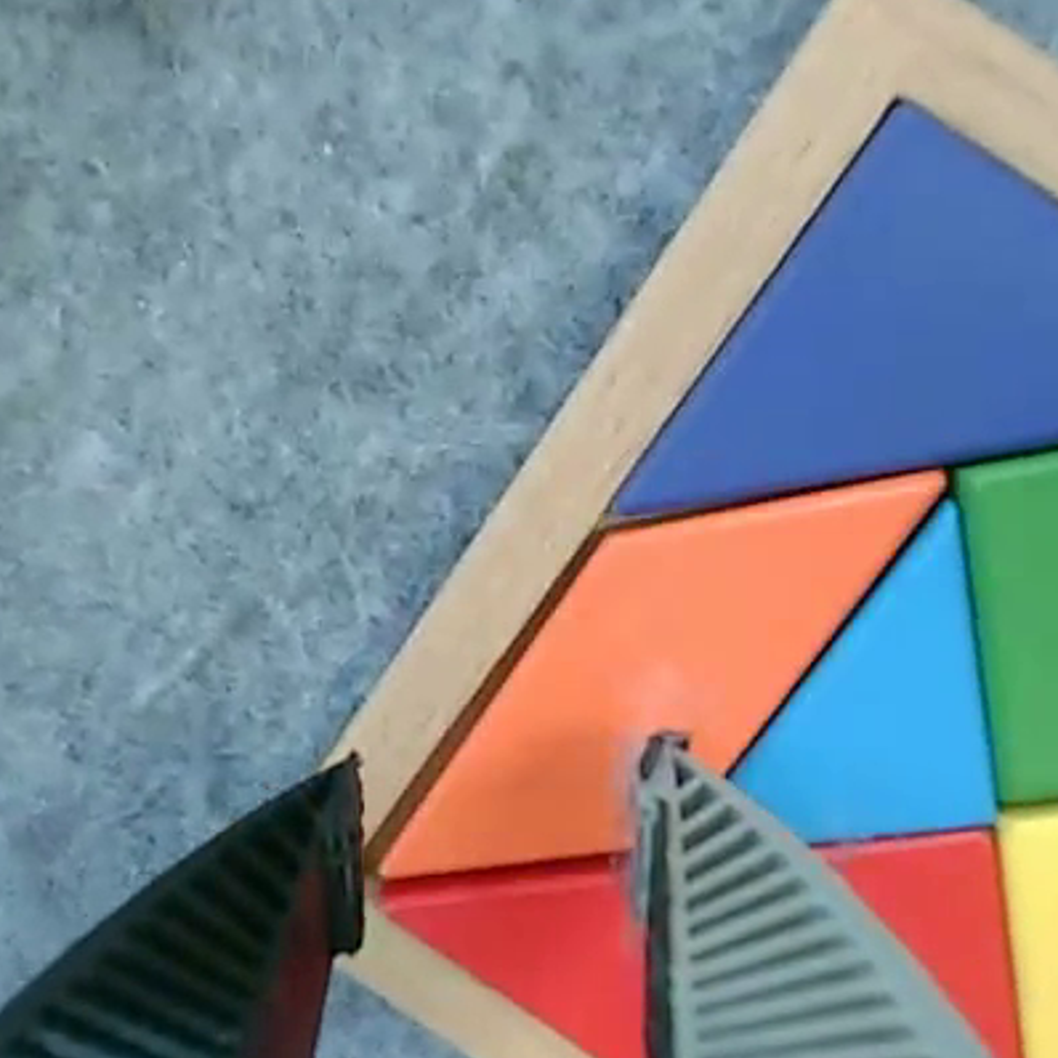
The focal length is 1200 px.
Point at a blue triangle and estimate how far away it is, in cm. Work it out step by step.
Pixel: (945, 320)
Endpoints: (891, 114), (953, 464)
Size in pixels = √((953 - 891)² + (464 - 114)²) = 355 px
Real size ≈ 3.4 cm
Distance = focal length · real size / size in pixels = 1200 · 3.4 / 355 = 11.5 cm
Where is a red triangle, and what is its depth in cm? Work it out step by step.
Pixel: (548, 937)
Endpoints: (507, 995), (600, 859)
Size in pixels = √((600 - 507)² + (995 - 859)²) = 165 px
Real size ≈ 2.0 cm
Distance = focal length · real size / size in pixels = 1200 · 2.0 / 165 = 14.5 cm
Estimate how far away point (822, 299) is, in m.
0.119
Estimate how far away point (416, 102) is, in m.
0.130
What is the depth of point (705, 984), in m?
0.092
